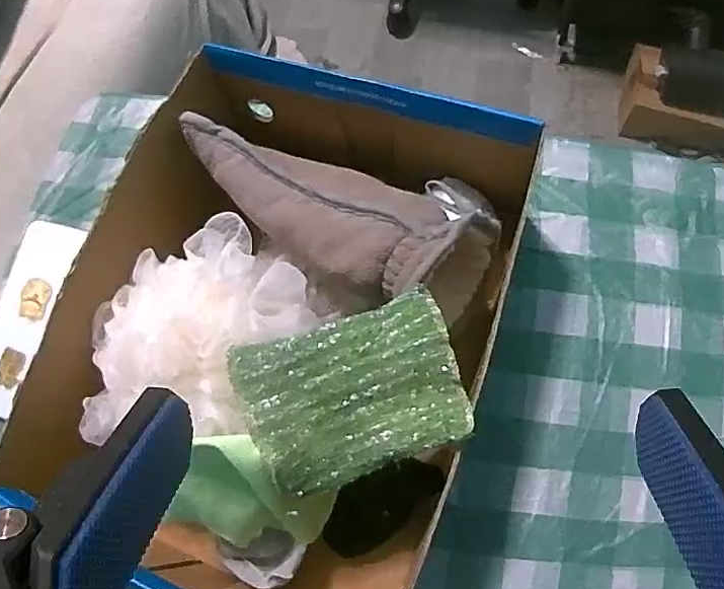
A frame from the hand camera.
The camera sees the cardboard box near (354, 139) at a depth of 0.403 m.
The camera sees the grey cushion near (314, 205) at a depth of 0.330 m.
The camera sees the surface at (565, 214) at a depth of 0.419 m.
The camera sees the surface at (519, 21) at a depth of 1.336 m.
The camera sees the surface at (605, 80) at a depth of 1.259 m.
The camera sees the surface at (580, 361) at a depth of 0.385 m.
